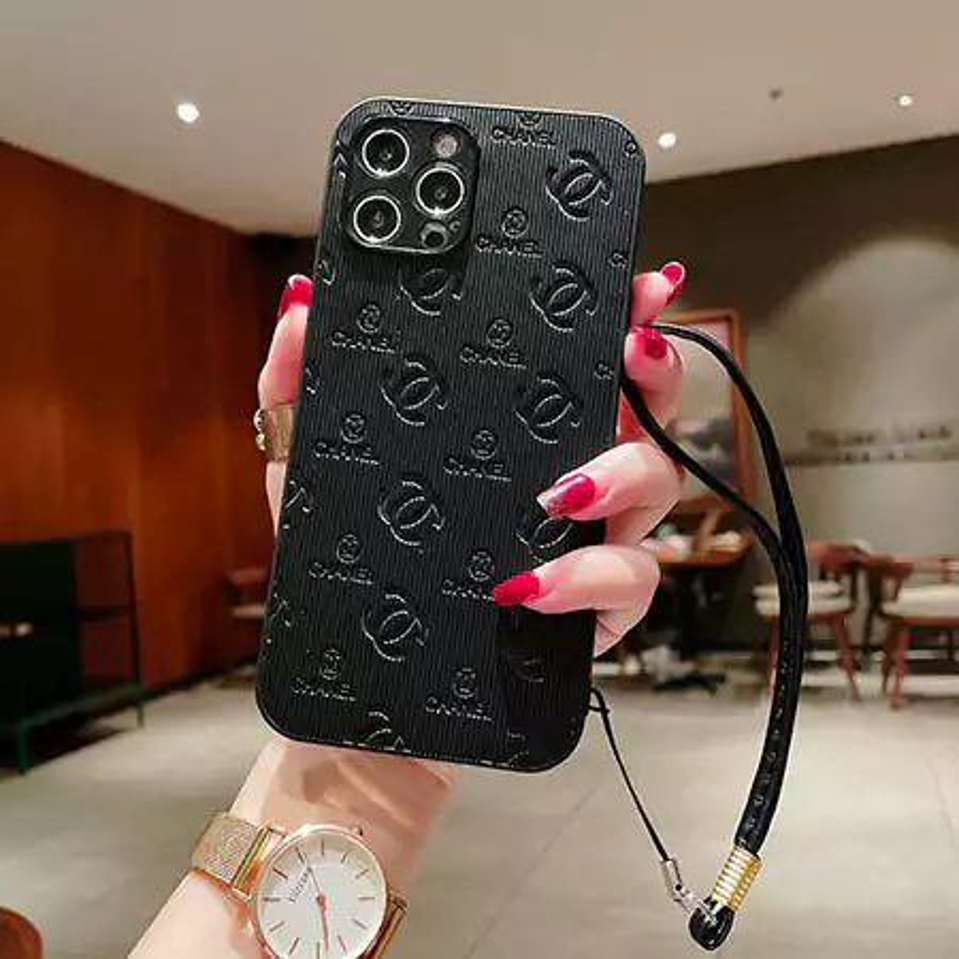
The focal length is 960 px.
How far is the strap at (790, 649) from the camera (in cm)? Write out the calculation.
Opposite edges: (743, 372), (691, 937)
Actual size ≈ 14.8 cm
Size in the image = √((743 − 691)² + (937 − 372)²) = 567 px
Distance = focal length × actual size ÷ size in the image = 960 × 14.8 ÷ 567 = 25.1 cm
